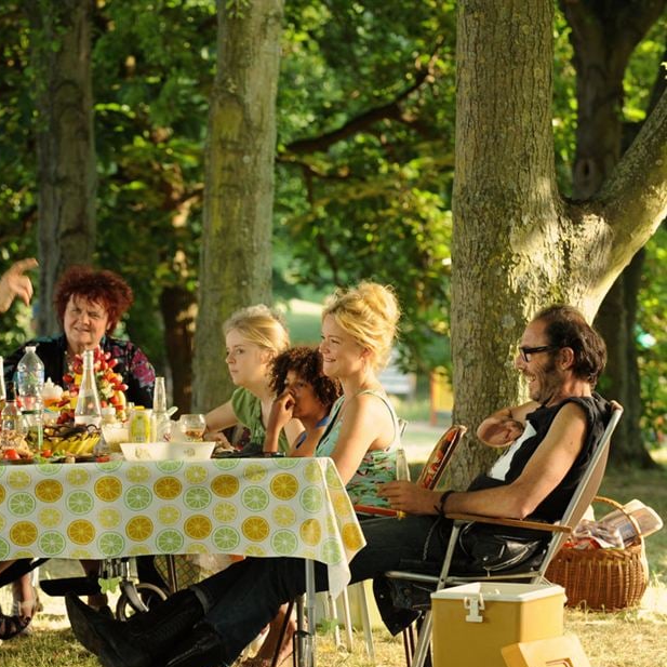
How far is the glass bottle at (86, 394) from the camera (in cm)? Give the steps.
Opposite edges: (93, 351), (85, 426)
Physical size ≈ 26.3 cm
Size in pixels = √((93 − 85)² + (426 − 351)²) = 75 px
Focal length ≈ 2950 px
Depth = focal length × physical size / size in pixels = 2950 × 26.3 / 75 = 1034.5 cm
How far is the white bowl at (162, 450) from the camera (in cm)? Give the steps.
Opposite edges: (121, 451), (213, 451)
Physical size ≈ 29.6 cm
Size in pixels = 213 − 121 = 92 px
Depth = focal length × physical size / size in pixels = 2950 × 29.6 / 92 = 949.1 cm
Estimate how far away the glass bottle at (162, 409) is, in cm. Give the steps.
Opposite edges: (161, 376), (161, 442)
Physical size ≈ 22.6 cm
Size in pixels = 442 − 376 = 66 px
Depth = focal length × physical size / size in pixels = 2950 × 22.6 / 66 = 1010.2 cm
